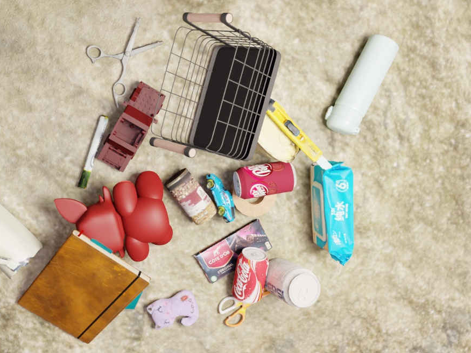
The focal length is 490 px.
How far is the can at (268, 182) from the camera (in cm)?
96.9
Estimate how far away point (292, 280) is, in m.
0.962
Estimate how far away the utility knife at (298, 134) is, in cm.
90.7
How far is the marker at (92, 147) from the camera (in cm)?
94.3
